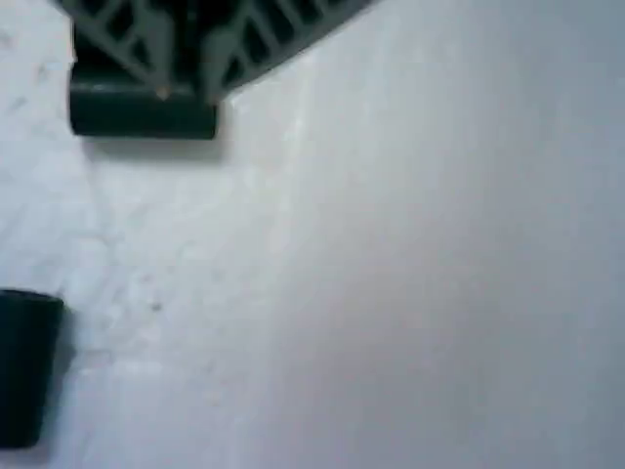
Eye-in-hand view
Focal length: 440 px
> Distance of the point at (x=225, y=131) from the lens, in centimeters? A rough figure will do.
24
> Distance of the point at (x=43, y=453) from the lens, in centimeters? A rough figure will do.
25
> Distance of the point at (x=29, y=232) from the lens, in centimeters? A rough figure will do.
24
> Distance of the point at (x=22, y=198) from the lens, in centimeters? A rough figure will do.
24
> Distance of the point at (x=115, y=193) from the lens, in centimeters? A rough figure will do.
24
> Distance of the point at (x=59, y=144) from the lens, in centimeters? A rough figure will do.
24
